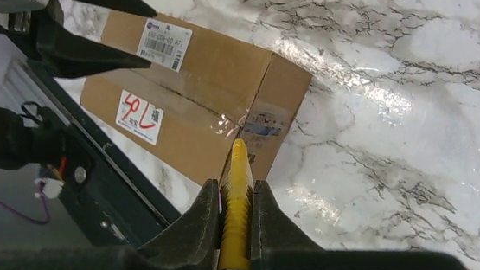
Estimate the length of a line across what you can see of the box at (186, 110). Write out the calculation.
Physical size ≈ 14.2 cm
Opposite edges: (168, 163), (215, 32)
Apparent size = √((215 − 168)² + (163 − 32)²) = 139 px
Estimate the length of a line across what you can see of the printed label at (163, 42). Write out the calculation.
Physical size ≈ 4.3 cm
Opposite edges: (157, 62), (170, 24)
Apparent size = √((170 − 157)² + (62 − 24)²) = 40 px
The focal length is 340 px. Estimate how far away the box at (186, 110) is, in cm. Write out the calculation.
Distance = focal length × physical size ÷ apparent size = 340 × 14.2 ÷ 139 = 34.7 cm
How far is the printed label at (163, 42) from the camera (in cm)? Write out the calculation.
Distance = focal length × physical size ÷ apparent size = 340 × 4.3 ÷ 40 = 36.5 cm
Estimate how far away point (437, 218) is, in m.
0.310
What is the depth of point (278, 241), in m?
0.082
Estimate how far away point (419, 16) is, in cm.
33.0
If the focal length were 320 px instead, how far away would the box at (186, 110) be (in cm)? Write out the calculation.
Distance = focal length × physical size ÷ apparent size = 320 × 14.2 ÷ 139 = 32.7 cm
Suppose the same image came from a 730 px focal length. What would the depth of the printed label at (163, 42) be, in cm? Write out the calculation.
Distance = focal length × physical size ÷ apparent size = 730 × 4.3 ÷ 40 = 78.5 cm
